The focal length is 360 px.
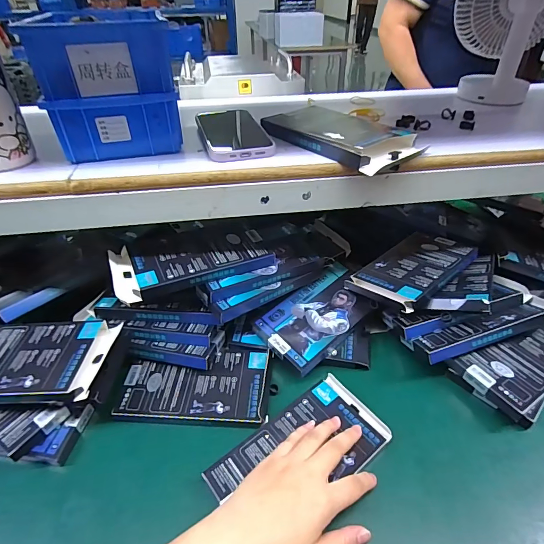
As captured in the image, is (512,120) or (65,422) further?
(512,120)

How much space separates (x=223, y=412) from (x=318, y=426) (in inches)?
4.13

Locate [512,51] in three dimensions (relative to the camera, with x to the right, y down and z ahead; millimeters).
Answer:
(350, -321, 528)

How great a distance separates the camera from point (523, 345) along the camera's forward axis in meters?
0.444

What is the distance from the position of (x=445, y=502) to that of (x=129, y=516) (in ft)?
0.986

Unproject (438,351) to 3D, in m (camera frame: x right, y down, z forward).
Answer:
(0.192, 0.092, 0.420)

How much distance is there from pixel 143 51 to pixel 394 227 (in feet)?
1.434

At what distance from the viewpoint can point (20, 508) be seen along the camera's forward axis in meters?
0.345

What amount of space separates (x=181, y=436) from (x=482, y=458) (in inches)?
12.42

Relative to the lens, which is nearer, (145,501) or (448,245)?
(145,501)

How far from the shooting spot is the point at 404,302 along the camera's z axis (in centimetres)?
43.2

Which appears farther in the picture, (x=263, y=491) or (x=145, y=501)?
(x=145, y=501)

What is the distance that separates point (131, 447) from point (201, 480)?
9.3 centimetres

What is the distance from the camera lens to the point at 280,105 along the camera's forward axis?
1.781 ft

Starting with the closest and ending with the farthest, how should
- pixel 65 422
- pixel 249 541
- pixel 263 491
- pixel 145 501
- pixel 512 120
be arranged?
pixel 249 541 < pixel 263 491 < pixel 145 501 < pixel 65 422 < pixel 512 120

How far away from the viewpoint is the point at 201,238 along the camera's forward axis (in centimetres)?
47.4

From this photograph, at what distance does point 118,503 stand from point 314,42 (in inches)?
111.21

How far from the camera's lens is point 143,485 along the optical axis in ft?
1.186

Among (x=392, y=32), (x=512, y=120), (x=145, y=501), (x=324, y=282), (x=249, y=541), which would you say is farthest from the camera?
(x=392, y=32)

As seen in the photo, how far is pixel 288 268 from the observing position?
47.1 cm

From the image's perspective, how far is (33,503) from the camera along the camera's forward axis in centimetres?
34.9

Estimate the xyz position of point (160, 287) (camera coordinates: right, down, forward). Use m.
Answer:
(-0.126, 0.017, 0.409)

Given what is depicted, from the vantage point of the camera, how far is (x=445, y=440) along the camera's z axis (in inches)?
15.38
